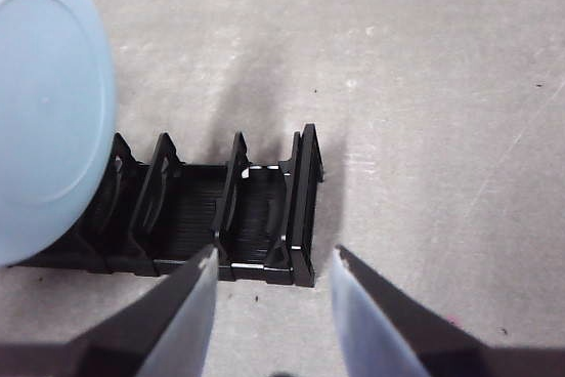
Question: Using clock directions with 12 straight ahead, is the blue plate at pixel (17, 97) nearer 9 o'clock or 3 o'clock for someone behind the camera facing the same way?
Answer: 9 o'clock.

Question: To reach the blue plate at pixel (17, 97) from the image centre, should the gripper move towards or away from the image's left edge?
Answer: Towards.

